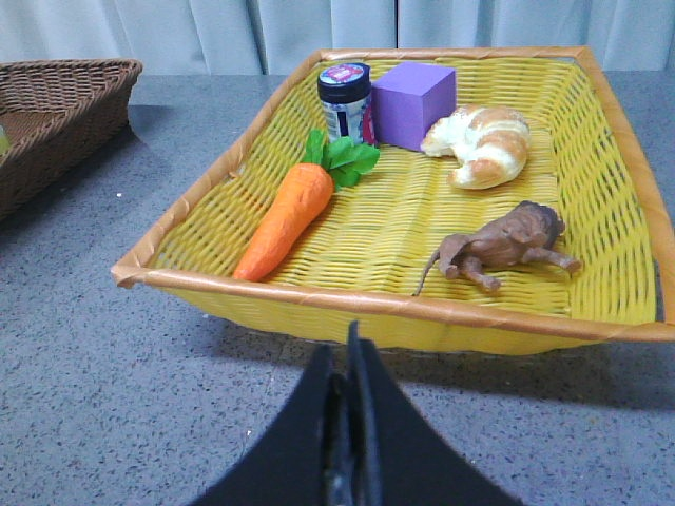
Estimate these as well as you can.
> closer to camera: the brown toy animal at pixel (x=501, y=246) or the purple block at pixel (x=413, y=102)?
the brown toy animal
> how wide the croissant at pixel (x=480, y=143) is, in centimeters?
9.5 centimeters
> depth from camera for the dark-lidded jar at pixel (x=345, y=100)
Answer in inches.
17.9 inches
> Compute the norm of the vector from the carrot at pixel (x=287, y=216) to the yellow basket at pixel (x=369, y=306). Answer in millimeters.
149 millimeters
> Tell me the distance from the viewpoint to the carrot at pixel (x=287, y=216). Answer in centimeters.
38.1 centimeters
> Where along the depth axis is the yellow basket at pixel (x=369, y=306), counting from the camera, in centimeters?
24.9 centimeters
